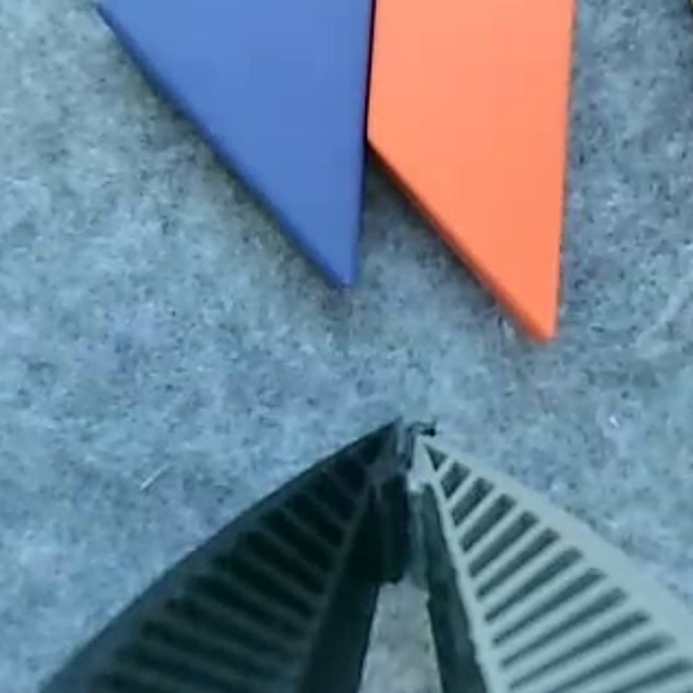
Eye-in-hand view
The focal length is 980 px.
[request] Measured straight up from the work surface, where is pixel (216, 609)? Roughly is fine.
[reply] Its height is 35 mm.
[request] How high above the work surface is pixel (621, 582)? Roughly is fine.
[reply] Its height is 37 mm.
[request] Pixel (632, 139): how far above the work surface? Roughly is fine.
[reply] It's 0 mm up.
